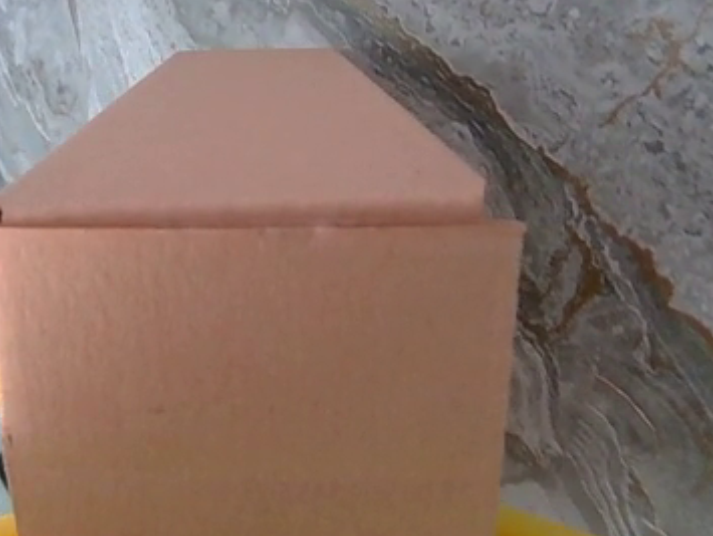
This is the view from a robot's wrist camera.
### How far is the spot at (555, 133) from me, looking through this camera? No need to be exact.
6 inches

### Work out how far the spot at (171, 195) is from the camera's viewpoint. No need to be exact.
2 inches

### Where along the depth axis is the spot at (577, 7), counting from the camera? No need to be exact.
6 inches

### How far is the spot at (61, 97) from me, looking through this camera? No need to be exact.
15 inches

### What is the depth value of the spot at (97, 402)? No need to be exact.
2 inches

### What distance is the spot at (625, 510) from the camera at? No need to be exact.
6 inches

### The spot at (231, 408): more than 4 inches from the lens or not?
No

